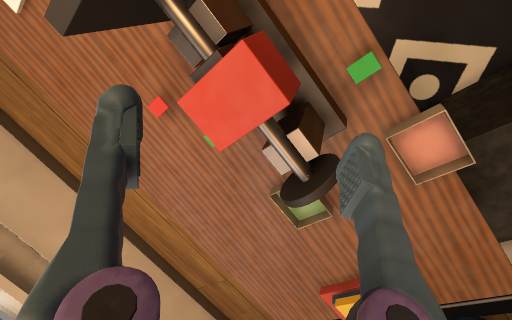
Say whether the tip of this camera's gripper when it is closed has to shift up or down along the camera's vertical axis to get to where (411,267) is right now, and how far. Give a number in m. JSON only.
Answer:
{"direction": "down", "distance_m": 0.045}

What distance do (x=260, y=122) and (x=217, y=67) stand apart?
0.304 feet

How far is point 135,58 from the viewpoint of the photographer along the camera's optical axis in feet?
2.101

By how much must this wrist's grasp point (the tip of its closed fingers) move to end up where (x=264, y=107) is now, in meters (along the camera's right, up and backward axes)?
(0.015, 0.058, -0.226)

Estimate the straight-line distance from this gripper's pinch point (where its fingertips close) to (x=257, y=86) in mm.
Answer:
230

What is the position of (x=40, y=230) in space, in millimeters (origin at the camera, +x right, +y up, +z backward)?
(-1489, -487, -1845)

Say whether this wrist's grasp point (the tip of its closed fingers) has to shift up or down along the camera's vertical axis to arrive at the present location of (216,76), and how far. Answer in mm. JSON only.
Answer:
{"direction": "up", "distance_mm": 99}

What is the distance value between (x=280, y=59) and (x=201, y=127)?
15.8 centimetres

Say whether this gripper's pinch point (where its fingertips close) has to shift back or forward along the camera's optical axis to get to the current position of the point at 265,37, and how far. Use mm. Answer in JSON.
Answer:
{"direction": "forward", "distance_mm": 260}

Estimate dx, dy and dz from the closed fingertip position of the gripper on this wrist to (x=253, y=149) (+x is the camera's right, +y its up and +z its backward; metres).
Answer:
(-0.003, 0.014, -0.542)

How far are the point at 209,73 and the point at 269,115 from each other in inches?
3.87

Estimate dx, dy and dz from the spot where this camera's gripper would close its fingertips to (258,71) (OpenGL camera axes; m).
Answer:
(0.006, 0.099, -0.204)

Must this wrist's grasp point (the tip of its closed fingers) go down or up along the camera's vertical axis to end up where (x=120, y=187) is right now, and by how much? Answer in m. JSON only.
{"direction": "down", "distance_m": 0.022}

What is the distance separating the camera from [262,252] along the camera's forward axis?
34.28 inches

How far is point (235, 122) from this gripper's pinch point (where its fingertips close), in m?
0.256

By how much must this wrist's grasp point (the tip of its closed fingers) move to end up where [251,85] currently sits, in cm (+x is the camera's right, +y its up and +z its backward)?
(-0.3, 8.5, -21.6)

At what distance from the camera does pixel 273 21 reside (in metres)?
0.473

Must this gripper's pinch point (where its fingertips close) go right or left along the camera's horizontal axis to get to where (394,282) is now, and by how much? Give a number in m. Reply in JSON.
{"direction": "right", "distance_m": 0.042}

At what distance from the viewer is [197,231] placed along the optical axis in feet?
2.989

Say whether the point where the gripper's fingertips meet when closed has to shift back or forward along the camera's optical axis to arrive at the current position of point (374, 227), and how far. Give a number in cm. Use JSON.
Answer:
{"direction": "back", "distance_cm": 4.2}
